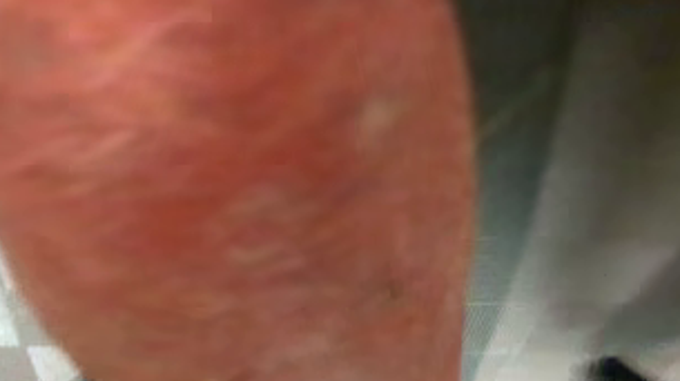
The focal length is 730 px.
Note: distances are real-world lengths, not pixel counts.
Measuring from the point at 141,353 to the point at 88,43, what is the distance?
24 mm

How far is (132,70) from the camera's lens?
1.52 inches

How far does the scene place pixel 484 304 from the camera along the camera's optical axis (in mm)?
90

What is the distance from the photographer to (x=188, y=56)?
0.126 feet

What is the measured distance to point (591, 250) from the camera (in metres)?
0.083

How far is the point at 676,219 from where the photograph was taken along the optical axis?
3.12 inches

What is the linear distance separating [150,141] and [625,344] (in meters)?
0.081

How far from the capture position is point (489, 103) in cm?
6.4

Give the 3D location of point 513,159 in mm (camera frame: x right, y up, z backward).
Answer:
(17, 3, -70)

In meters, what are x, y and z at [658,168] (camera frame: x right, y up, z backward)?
(0.032, 0.002, -0.072)

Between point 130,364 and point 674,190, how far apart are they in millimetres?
56

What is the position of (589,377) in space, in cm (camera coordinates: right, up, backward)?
(3.1, -2.3, -9.1)

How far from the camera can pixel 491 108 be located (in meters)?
0.065

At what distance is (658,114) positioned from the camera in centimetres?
6.6

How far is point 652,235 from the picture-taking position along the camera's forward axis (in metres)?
0.081
